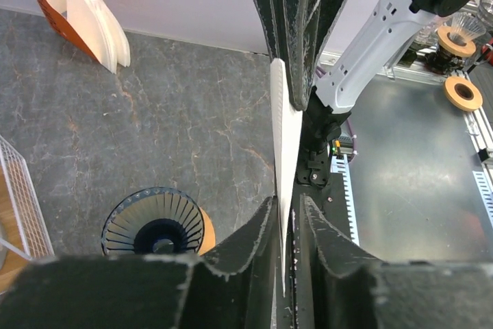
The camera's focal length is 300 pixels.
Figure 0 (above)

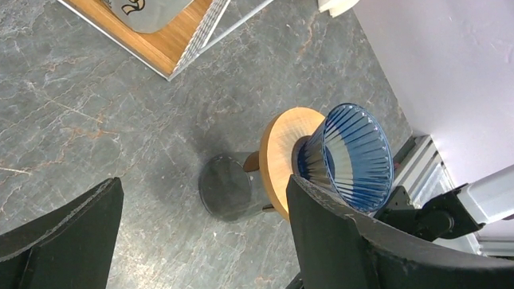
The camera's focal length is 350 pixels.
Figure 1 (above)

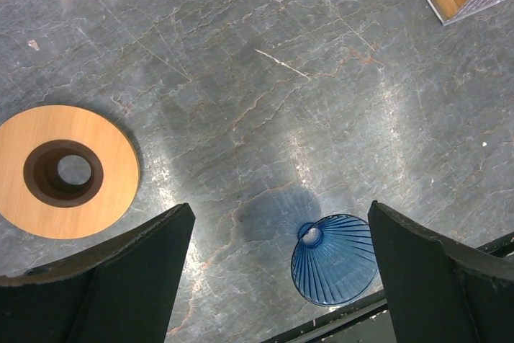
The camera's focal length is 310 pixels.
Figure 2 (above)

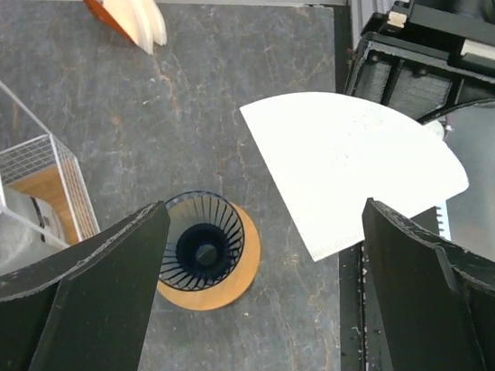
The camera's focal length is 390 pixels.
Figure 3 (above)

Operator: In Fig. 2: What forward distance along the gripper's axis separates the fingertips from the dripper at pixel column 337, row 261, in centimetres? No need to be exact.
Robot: 6
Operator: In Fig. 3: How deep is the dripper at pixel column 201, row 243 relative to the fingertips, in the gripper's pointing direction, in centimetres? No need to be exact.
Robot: 13
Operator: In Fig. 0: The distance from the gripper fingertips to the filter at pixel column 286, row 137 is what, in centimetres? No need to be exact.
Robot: 3
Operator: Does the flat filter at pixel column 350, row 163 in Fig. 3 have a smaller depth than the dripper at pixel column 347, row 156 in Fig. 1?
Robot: yes
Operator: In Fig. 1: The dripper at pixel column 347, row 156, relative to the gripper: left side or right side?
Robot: right
